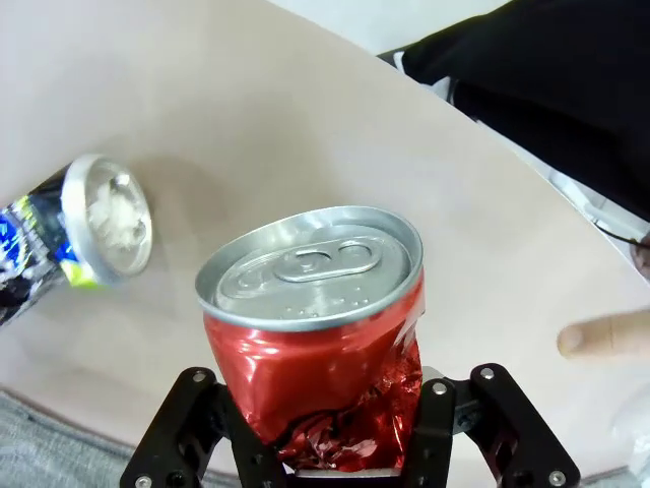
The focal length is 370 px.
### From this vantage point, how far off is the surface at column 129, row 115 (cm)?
Approximately 12.6 centimetres.

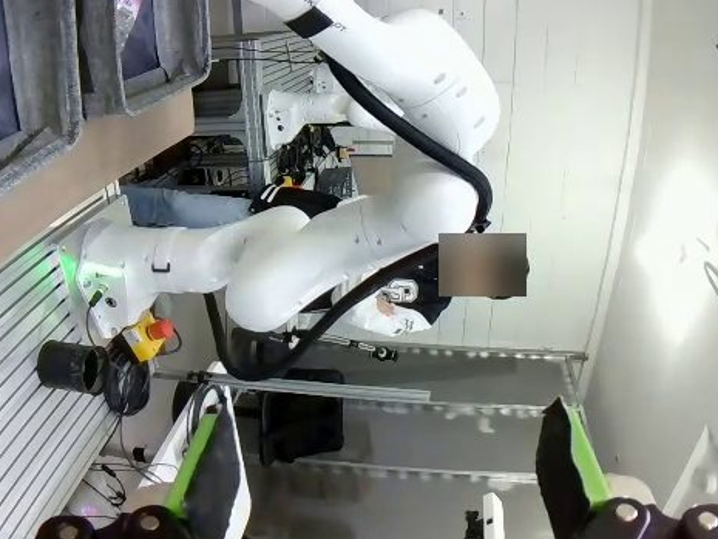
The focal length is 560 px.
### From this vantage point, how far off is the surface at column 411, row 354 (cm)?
Approximately 439.4 centimetres.

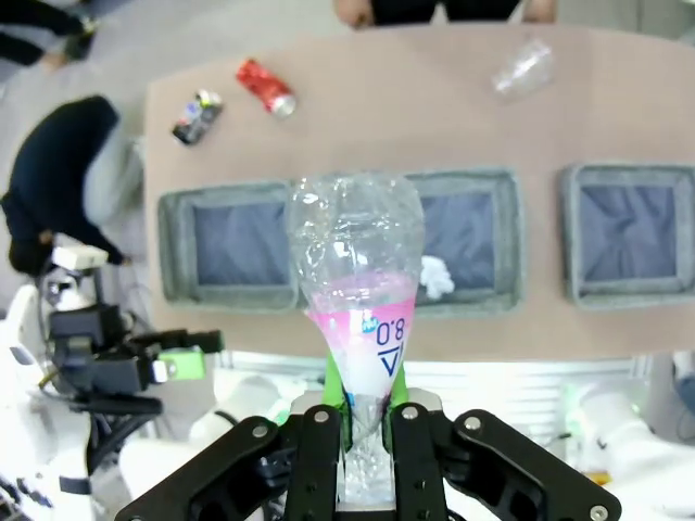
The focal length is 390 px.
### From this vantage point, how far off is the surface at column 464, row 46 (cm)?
Approximately 59.5 centimetres.

